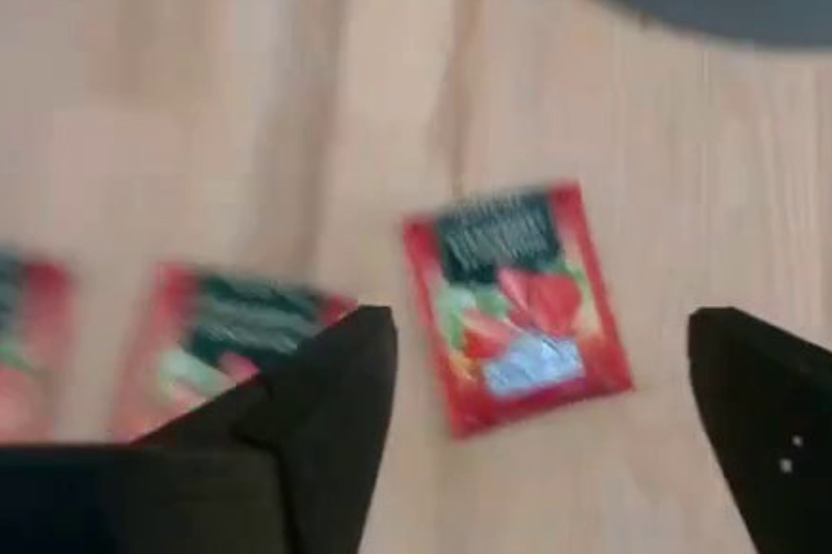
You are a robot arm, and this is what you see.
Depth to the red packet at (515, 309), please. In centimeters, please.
The depth is 21.2 centimeters.
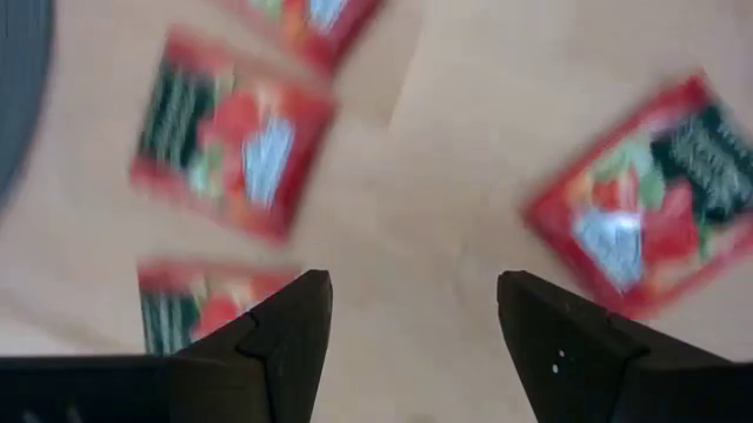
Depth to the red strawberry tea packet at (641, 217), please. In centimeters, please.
The depth is 14.9 centimeters.
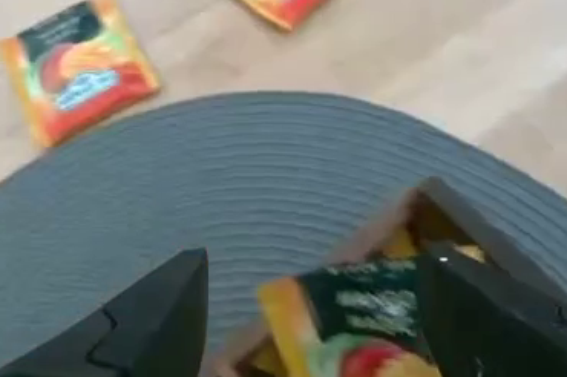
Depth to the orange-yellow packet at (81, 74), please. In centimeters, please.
The depth is 25.4 centimeters.
